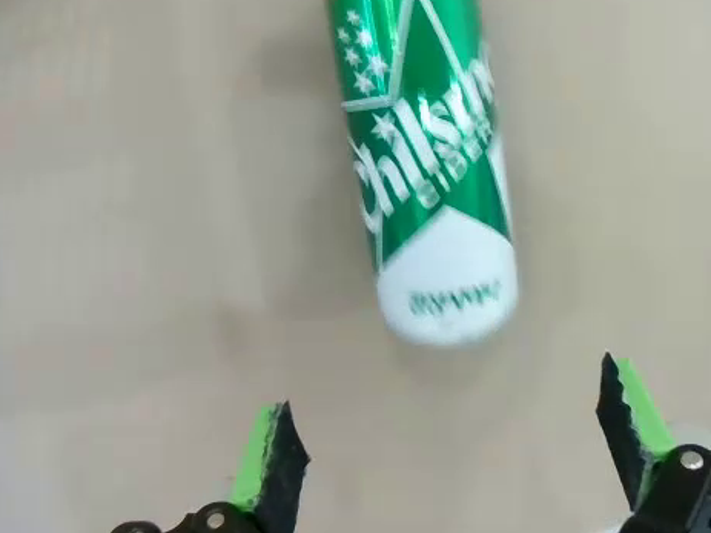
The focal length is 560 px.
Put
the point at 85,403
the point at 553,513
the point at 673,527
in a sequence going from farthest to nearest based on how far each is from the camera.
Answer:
1. the point at 553,513
2. the point at 85,403
3. the point at 673,527

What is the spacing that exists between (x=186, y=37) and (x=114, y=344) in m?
0.135

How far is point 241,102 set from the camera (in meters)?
0.207

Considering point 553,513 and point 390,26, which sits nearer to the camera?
point 390,26

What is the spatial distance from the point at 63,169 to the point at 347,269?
128 mm

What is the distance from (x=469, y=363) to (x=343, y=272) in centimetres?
7.0

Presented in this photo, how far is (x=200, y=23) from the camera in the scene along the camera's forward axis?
0.197m

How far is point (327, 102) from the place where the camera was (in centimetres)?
20.8

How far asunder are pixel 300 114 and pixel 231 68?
0.108 ft

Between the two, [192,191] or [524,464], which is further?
[524,464]

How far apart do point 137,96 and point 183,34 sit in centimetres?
3.0

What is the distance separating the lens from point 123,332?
23.2cm

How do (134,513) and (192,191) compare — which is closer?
(192,191)

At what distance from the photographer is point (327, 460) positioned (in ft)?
0.830

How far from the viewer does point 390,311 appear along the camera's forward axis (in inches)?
7.50

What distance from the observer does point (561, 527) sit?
0.275m

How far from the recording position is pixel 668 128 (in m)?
0.214

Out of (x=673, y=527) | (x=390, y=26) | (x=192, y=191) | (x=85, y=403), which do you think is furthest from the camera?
(x=85, y=403)

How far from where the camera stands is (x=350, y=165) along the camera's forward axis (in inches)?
8.44

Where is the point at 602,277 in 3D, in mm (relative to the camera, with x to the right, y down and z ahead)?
(111, 5, 232)

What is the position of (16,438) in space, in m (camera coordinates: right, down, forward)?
(-0.182, 0.090, 0.248)

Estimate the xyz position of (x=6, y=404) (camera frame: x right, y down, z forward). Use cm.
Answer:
(-18.1, 7.1, 24.1)

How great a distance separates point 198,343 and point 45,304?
7.6 centimetres
